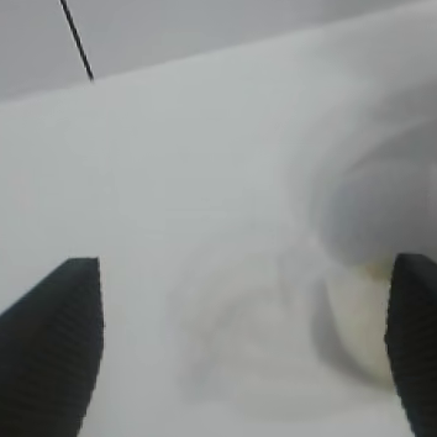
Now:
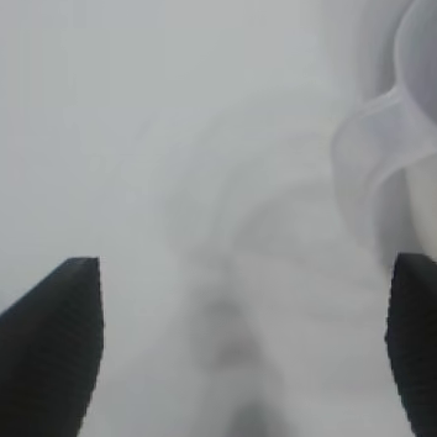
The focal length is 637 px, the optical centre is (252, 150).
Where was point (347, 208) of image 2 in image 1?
[290, 303]
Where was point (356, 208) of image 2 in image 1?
[296, 304]
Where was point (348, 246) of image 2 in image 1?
[289, 329]
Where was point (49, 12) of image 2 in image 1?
[89, 149]
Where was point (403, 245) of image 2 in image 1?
[325, 330]
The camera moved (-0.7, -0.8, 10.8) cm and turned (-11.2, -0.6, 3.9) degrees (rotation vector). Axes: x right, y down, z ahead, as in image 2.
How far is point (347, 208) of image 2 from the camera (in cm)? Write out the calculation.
In image 1: (290, 303)
Lens distortion: small
With the camera's turn undone = (290, 303) rotated by (11.2, 0.6, -3.9) degrees = (301, 173)
Shift in x = 301 - 347 = -46 px
Pixels from centre = 301 - 252 = 49 px
Depth = (focal length * move right - pixels from centre * move ahead) / shift = (637 * (-0.7) - 49 * 10.8) / (-46) = (-445.9 - 529.2) / (-46) = -975.1 / (-46) = 21.2 cm
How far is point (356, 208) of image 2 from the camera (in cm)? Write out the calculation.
In image 1: (296, 304)
Lens distortion: small
With the camera's turn undone = (296, 304) rotated by (11.2, 0.6, -3.9) degrees = (307, 173)
Shift in x = 307 - 356 = -49 px
Pixels from centre = 307 - 252 = 55 px
Depth = (focal length * move right - pixels from centre * move ahead) / shift = (637 * (-0.7) - 55 * 10.8) / (-49) = (-445.9 - 594) / (-49) = -1039.9 / (-49) = 21.2 cm
